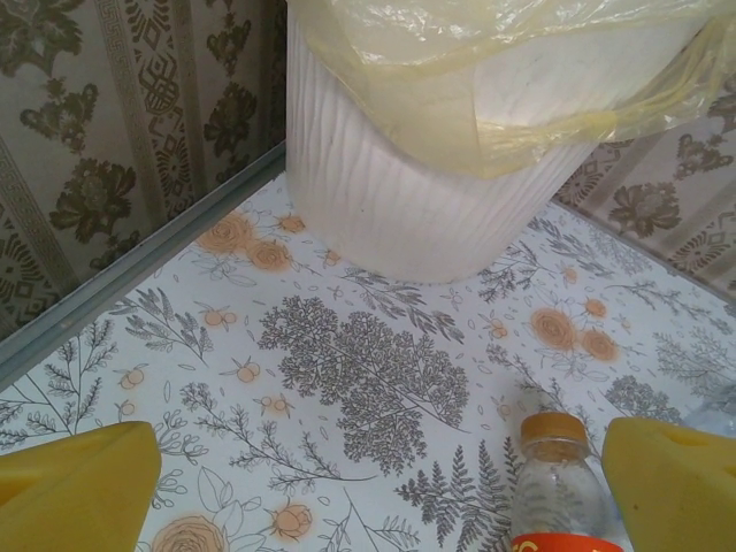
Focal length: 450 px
The fingertips would come level with the metal rail at pixel (138, 253) after a forward move of 0.258 meters.
The straight-line distance between the gripper tips and the orange-capped bottle at pixel (558, 483) is 0.217 meters.
The side offset from the fingertips to the metal rail at pixel (138, 253) works out to 0.189 meters left.
